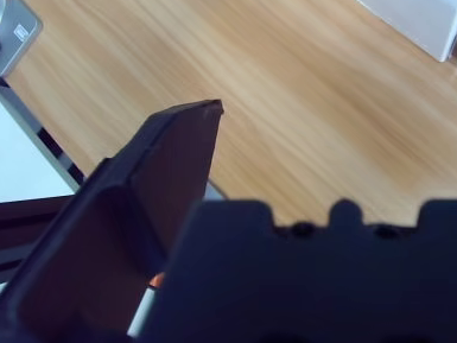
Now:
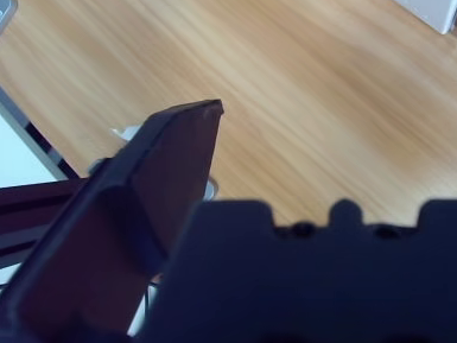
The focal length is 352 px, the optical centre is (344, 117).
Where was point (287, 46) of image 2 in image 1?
[297, 70]
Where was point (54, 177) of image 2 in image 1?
[71, 189]
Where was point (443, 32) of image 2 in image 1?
[441, 60]
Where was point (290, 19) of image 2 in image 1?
[300, 45]
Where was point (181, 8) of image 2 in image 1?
[198, 33]
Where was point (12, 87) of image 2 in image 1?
[34, 103]
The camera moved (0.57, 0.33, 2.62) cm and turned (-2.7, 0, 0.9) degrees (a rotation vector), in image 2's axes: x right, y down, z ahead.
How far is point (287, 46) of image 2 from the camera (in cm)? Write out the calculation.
In image 1: (297, 70)
Lens distortion: small
Corrected for the turn = (297, 70) rotated by (2.7, 0, -0.9) degrees = (296, 54)
Shift in x = 296 - 287 = 9 px, too small to triangulate
Estimated depth ≈ 37.4 cm
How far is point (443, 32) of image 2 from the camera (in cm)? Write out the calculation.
In image 1: (441, 60)
Lens distortion: small
Corrected for the turn = (441, 60) rotated by (2.7, 0, -0.9) degrees = (441, 41)
Shift in y = 41 - 32 = 9 px, too small to triangulate
Estimated depth ≈ 34.0 cm
